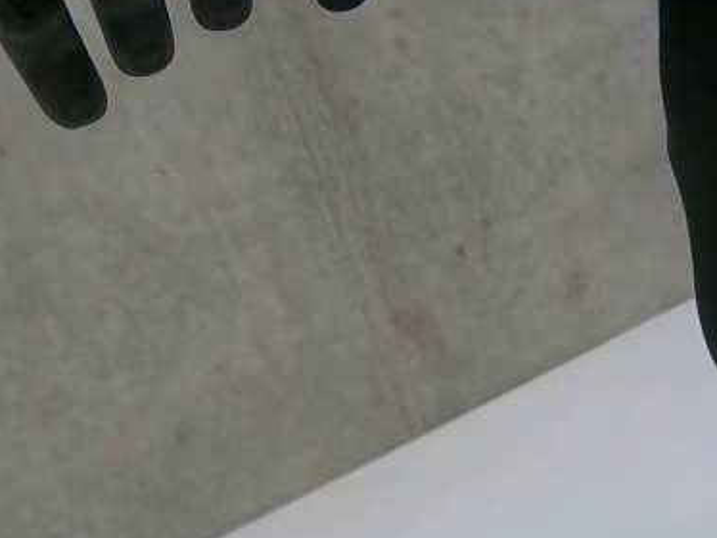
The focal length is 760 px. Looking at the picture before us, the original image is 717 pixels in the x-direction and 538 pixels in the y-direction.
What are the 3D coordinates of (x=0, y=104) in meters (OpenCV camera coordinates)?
(-0.282, -0.130, 0.598)

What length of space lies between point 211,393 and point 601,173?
1.479 ft

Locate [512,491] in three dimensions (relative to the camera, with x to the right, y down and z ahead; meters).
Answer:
(0.122, 0.176, 0.587)

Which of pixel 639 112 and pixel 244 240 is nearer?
pixel 244 240

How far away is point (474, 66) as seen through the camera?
28.63 inches

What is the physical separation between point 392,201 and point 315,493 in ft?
0.917

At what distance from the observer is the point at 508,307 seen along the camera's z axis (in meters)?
0.755

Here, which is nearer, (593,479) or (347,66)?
(593,479)

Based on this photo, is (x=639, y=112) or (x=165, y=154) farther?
(x=639, y=112)

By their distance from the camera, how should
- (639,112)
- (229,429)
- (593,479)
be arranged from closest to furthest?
(593,479) < (229,429) < (639,112)

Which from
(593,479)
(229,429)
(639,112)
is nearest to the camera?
(593,479)

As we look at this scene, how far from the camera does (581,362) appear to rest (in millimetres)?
762

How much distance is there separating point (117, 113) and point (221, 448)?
0.303 metres

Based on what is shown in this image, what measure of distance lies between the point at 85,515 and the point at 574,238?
1.752 ft

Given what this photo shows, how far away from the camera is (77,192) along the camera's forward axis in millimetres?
619

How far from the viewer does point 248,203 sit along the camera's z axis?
66.5 centimetres

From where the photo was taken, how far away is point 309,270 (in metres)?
0.687

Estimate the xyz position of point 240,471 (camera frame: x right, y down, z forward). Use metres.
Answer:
(-0.107, 0.184, 0.677)

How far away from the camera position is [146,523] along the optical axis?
25.68 inches

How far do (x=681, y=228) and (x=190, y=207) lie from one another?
0.527 meters

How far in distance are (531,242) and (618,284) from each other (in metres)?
0.116

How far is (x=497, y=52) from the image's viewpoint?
73.5 centimetres

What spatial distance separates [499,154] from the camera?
742 mm
